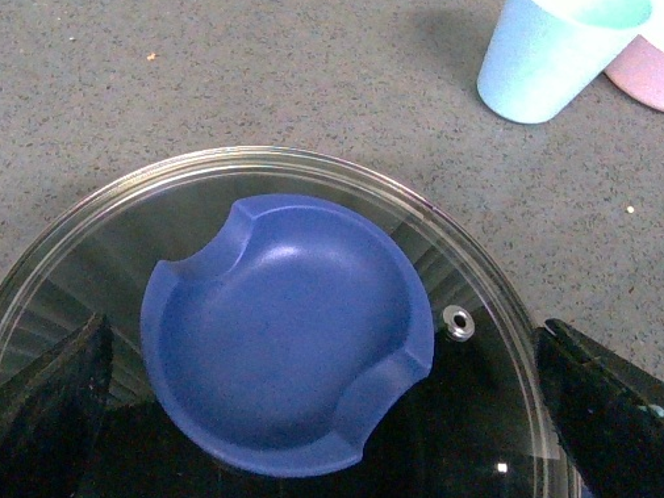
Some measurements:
- Along the viewing direction, how far away is the lid knob? Give it in centimeters.
- 10.7 cm
- How far should the jaws open to grab the lid knob? Give it in centimeters.
- 5.0 cm
